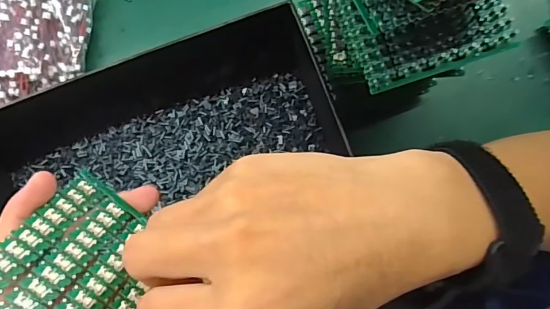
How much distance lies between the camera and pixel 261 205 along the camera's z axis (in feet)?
0.488

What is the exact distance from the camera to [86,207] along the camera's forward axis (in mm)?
210

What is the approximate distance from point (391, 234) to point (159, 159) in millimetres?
183

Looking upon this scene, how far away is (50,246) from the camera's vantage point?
189mm

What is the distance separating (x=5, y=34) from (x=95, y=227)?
193mm

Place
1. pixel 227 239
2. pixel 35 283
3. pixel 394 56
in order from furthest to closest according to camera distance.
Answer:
pixel 394 56, pixel 35 283, pixel 227 239

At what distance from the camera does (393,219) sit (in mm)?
156

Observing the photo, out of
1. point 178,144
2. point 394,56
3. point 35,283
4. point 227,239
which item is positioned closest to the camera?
point 227,239

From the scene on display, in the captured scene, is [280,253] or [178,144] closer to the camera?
[280,253]

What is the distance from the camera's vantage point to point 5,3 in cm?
31.8

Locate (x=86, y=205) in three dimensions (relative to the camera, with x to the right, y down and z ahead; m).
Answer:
(-0.095, 0.026, 0.210)

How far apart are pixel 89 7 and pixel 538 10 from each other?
37.0 centimetres

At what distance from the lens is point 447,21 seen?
24.6 centimetres

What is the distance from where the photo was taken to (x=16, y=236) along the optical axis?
182 mm

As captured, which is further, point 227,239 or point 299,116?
point 299,116

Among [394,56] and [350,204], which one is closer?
[350,204]

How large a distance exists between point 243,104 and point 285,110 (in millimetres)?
30

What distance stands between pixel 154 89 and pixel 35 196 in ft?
0.439

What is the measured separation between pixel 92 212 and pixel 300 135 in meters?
0.150

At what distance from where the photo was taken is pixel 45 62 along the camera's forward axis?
1.050 ft

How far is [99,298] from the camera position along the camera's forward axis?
0.615 feet

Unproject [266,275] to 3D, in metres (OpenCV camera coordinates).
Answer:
(-0.003, 0.039, 0.133)

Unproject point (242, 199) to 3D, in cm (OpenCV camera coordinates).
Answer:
(-1.2, 1.7, 15.2)
